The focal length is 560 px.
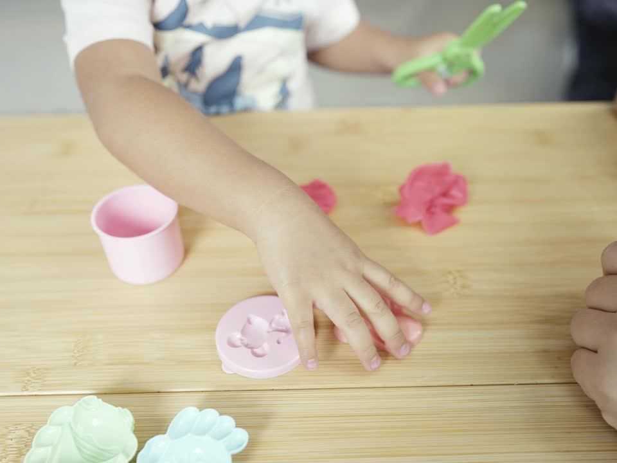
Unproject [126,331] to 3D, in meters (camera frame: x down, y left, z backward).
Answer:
(0.09, 0.16, -0.48)

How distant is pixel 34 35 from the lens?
1242mm

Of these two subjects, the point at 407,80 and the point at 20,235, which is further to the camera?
the point at 407,80

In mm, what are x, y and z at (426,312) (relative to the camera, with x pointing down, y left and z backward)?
(69, -100, -473)

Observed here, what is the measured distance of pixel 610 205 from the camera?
0.60 m

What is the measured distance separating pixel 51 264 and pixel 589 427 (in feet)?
1.62

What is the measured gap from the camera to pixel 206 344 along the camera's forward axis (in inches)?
18.4

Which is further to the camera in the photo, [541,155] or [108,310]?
[541,155]

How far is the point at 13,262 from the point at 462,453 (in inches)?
17.6

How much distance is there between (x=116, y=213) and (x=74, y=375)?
0.58 feet

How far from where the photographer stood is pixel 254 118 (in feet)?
2.43

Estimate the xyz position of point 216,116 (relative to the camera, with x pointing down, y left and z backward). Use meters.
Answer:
(-0.16, 0.12, -0.75)

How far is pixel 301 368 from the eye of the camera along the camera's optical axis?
1.48ft

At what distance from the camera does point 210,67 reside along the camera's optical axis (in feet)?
2.56

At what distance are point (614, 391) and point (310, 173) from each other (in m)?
0.38

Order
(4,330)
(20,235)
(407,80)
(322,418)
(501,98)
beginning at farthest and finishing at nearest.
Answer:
(501,98) > (407,80) > (20,235) > (4,330) > (322,418)

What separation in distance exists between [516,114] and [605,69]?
0.60m

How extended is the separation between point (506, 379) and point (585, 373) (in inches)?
2.2

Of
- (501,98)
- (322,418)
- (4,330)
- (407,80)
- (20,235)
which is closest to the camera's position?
(322,418)

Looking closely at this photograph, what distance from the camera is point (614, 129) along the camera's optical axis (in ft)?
2.35

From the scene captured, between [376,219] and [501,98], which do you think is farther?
[501,98]

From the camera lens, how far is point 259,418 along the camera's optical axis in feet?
1.35

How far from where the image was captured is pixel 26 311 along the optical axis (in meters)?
0.50
